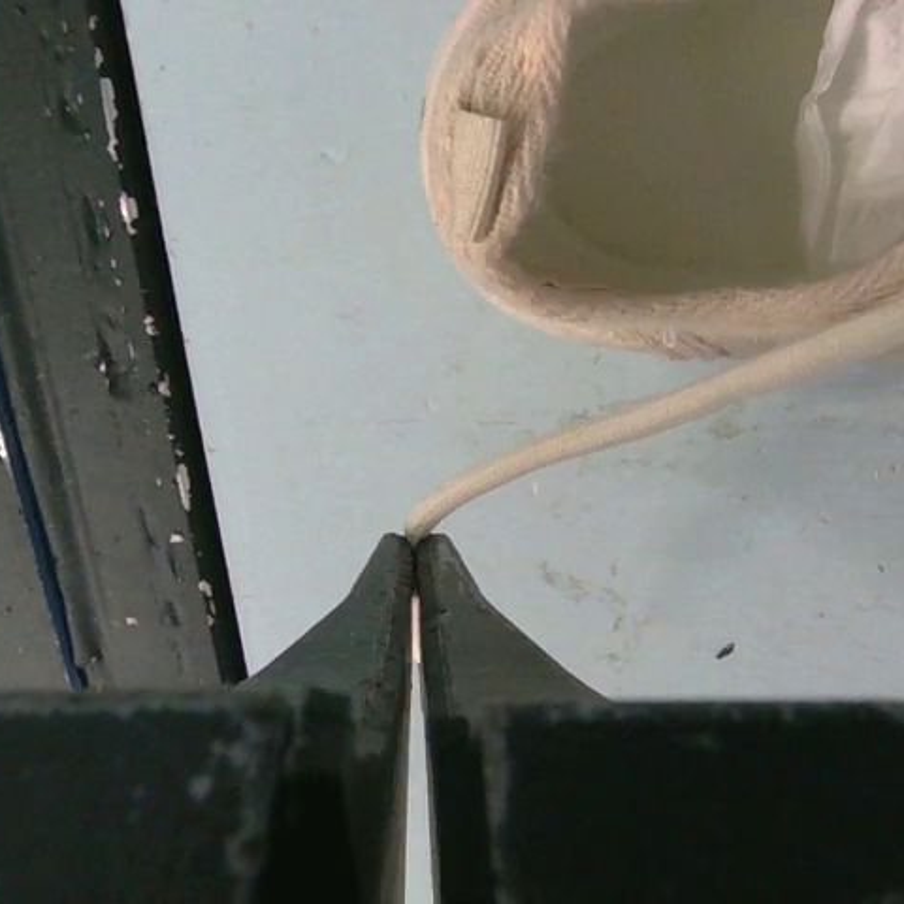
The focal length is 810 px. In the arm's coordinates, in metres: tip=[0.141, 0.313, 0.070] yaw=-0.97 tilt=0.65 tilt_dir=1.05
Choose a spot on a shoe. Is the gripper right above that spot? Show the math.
Shoe: at (558, 193)
Spot straight below the gripper: (495, 451)
Error right in the picture: about 0.027 m
Error up in the picture: about 0.063 m
Picture right, in the arm's axes = (cos(yaw), sin(yaw)) = (cos(-0.97), sin(-0.97)) = (0.565, -0.825)
Picture up, in the arm's axes = (-sin(yaw), cos(yaw)) = (0.825, 0.565)
Move = error right * picture right + error up * picture up = 0.027 * (0.565, -0.825) + 0.063 * (0.825, 0.565) = (0.067, 0.013) m
New position = tip + move = (0.141, 0.313) + (0.067, 0.013) = (0.208, 0.326) m
Length of the move = sqrt(0.067^2 + 0.013^2) = 0.068 m
Lined up (within 0.02 m)? 0.068 >= 0.02, so no
